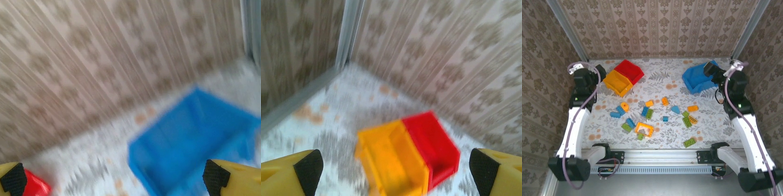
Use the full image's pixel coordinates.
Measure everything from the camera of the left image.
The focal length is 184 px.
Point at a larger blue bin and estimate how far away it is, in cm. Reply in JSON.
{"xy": [190, 142], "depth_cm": 45.2}
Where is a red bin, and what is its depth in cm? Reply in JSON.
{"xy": [35, 193], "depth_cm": 57.1}
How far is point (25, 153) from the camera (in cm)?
78.5
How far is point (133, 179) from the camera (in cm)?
46.7
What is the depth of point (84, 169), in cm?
57.2
